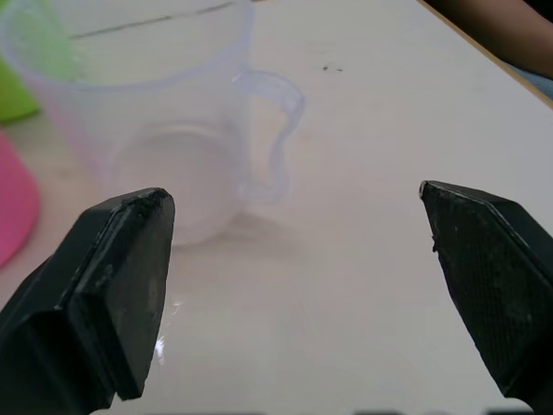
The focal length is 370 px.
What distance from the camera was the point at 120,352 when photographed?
6.5cm

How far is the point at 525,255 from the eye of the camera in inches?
2.47

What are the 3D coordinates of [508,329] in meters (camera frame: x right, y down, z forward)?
(0.043, 0.022, 0.067)

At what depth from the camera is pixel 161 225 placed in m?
0.087

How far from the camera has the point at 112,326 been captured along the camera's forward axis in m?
0.062

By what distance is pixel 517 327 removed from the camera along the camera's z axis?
6.4cm

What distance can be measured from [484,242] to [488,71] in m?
0.267

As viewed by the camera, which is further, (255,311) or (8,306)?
(255,311)

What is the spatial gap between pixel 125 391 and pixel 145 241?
28 millimetres

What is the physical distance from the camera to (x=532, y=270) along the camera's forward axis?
0.061 metres

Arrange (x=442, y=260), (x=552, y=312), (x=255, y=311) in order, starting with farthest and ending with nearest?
(x=255, y=311) → (x=442, y=260) → (x=552, y=312)

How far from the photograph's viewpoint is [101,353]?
0.063 meters

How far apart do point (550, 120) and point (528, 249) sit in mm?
228

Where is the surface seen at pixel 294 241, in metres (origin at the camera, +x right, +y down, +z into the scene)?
(0.009, 0.016, 0.178)

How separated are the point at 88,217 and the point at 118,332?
0.87 inches

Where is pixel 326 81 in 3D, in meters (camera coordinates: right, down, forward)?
(0.035, -0.086, 0.248)

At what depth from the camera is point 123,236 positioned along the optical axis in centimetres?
6.8

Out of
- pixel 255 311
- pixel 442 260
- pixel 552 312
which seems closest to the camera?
pixel 552 312

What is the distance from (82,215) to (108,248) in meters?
0.010

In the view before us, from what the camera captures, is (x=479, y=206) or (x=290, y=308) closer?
(x=479, y=206)

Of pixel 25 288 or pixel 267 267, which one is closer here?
pixel 25 288

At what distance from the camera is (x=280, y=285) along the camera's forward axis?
0.545ft
